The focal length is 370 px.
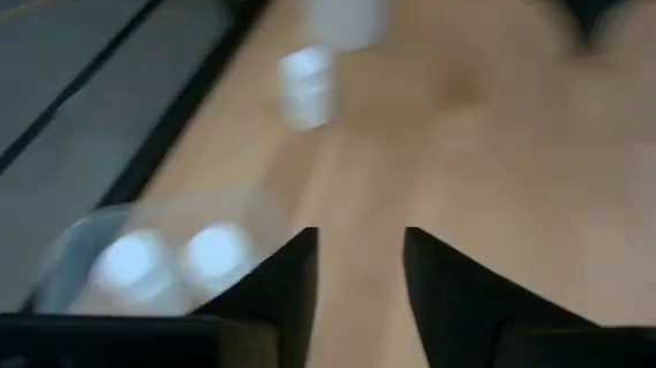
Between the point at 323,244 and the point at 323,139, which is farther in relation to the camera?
the point at 323,139

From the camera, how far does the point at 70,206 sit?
1247 millimetres

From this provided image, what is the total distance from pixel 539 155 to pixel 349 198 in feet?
0.608

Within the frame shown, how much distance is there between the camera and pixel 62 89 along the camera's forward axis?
1.558 meters

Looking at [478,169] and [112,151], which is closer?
[478,169]

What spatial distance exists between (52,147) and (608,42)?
1685 mm

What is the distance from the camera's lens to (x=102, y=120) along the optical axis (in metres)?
1.458

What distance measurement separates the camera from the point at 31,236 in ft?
3.900

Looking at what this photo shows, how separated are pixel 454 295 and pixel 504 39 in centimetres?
46.1

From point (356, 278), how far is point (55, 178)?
1444mm

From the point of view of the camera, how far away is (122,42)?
5.667ft

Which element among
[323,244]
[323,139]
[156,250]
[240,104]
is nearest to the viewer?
[156,250]

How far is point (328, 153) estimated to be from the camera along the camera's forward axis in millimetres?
355

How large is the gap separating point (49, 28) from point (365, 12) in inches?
82.49

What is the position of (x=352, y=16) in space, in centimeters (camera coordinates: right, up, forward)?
(2.7, 18.3, 40.4)

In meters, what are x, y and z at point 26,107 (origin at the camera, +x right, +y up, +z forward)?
(-1.266, 0.323, 1.503)

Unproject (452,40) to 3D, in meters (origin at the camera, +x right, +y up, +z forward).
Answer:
(0.149, 0.172, 0.446)

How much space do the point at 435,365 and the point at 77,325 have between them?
0.073 meters

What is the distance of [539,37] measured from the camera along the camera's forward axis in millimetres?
448

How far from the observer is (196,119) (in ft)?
1.245

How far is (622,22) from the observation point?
18.14 inches

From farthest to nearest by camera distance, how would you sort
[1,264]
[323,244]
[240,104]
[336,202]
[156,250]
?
[1,264], [240,104], [336,202], [323,244], [156,250]

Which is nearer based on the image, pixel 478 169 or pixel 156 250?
pixel 156 250
